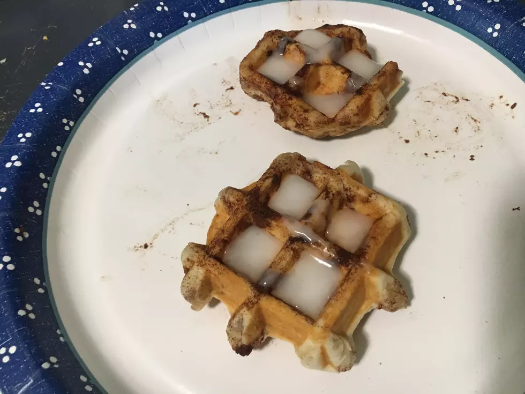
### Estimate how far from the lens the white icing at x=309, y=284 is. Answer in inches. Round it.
About 9 in from the camera.

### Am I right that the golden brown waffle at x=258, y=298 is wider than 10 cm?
no

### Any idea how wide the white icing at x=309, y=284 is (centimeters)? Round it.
Looks like 2 cm.

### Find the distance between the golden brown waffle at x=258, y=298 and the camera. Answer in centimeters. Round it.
22 cm or so.

